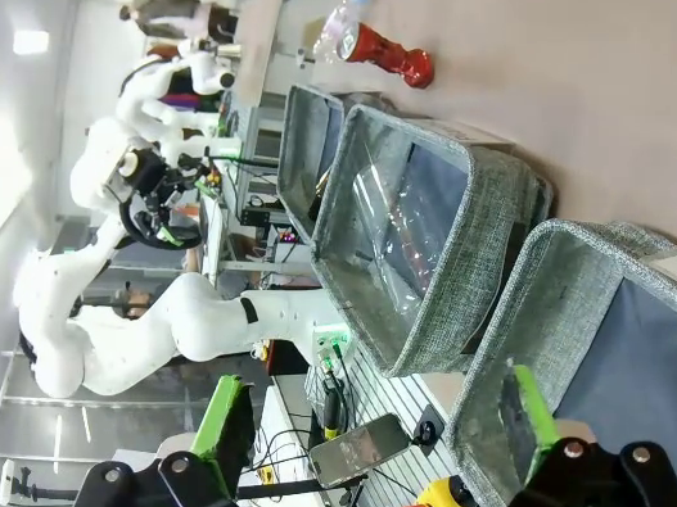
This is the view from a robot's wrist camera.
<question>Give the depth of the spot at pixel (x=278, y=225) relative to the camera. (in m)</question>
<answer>approximately 2.653 metres</answer>
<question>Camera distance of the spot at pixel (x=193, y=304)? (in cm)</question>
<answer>approximately 91.7 centimetres</answer>
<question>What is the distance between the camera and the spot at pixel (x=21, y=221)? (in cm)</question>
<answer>approximately 373.9 centimetres</answer>
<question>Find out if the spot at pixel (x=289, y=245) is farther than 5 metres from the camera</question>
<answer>no</answer>
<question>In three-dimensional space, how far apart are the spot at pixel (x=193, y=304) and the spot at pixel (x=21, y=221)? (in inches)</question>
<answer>approximately 155.8 inches</answer>
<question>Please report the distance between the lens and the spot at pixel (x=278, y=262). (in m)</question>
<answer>approximately 2.712 metres</answer>
